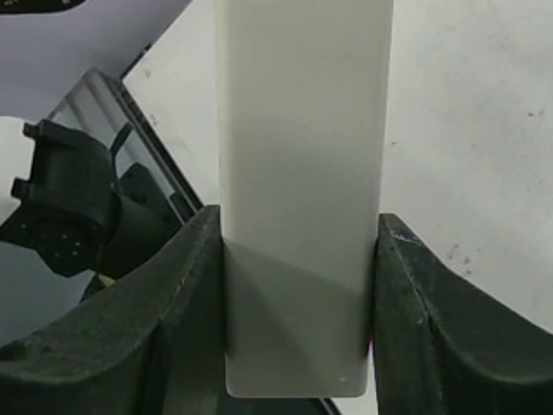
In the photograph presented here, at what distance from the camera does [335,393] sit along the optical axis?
14.0 cm

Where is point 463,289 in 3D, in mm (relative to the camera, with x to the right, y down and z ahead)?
(27, 12, 99)

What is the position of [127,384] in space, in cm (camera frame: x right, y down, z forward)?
(-1.4, 1.7, 6.8)

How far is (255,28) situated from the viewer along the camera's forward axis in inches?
4.46

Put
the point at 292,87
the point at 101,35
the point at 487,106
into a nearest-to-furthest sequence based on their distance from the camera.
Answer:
the point at 292,87 → the point at 487,106 → the point at 101,35

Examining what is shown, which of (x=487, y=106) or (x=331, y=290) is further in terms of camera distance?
(x=487, y=106)

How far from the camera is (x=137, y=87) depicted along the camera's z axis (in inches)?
28.05

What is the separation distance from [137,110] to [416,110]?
0.326 metres

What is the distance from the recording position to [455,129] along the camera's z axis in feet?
1.482

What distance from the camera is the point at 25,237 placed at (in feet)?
1.570

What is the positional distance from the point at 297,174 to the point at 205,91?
0.529m

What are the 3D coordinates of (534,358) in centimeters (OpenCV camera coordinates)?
(2.7, 1.6, 7.2)

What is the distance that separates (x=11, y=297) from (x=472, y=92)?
0.488 metres

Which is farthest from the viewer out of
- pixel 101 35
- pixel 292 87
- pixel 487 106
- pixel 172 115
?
pixel 101 35

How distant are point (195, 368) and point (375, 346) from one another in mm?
45

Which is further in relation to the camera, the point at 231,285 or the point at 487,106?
the point at 487,106

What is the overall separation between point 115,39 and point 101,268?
1.134 feet

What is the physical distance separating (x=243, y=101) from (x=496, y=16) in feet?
1.317

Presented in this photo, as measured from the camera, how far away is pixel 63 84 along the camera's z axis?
2.551 feet

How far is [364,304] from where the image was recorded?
0.134 metres

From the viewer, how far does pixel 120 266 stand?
1.749 feet

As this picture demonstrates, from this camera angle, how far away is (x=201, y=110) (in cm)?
63.0

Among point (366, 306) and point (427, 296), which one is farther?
point (366, 306)
